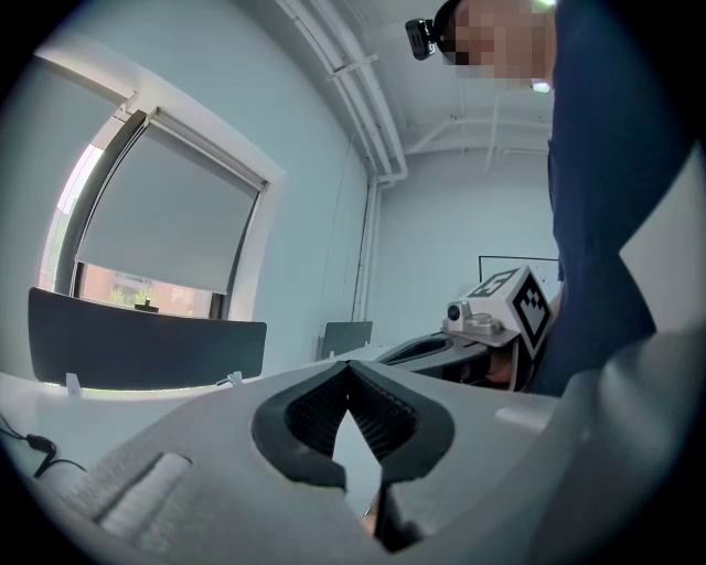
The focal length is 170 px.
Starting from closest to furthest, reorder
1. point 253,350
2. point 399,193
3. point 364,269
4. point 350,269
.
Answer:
1. point 253,350
2. point 350,269
3. point 364,269
4. point 399,193

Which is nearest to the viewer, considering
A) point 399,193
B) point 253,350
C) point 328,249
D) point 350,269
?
point 253,350

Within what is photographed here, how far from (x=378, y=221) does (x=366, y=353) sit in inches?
59.17

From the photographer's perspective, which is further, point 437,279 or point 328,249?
point 437,279

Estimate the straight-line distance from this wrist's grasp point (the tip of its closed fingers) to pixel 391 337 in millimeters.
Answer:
1792

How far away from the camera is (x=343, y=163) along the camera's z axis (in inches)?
53.25

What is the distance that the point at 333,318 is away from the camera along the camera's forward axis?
4.278ft

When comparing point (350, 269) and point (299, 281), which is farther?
point (350, 269)

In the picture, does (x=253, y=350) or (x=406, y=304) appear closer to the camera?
(x=253, y=350)

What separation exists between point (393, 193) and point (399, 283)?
1.265m

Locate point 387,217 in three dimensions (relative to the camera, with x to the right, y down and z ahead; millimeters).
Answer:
(465, -822, 2073)

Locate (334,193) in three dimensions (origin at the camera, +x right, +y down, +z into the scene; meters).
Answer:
(-0.139, -0.701, 1.245)

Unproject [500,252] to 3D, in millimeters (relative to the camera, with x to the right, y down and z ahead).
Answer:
(1654, -320, 1489)

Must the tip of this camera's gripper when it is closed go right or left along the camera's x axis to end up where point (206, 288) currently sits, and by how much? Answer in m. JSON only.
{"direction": "left", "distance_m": 0.705}

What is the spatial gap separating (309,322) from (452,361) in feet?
3.313

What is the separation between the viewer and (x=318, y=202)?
1.064 meters

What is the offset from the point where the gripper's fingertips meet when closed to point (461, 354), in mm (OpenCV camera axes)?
(79, 5, 2)

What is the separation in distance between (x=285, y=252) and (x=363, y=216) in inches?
47.24

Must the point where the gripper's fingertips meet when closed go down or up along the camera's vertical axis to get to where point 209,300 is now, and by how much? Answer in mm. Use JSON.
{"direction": "down", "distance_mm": 53}

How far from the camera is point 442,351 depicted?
125mm

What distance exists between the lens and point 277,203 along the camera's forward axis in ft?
2.499

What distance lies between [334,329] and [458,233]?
1728 millimetres

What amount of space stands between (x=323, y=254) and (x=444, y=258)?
135.6cm

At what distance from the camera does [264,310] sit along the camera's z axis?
71.8 centimetres

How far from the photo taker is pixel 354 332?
1.347 meters

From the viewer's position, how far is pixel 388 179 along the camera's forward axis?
6.121ft

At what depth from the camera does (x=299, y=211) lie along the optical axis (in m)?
0.912
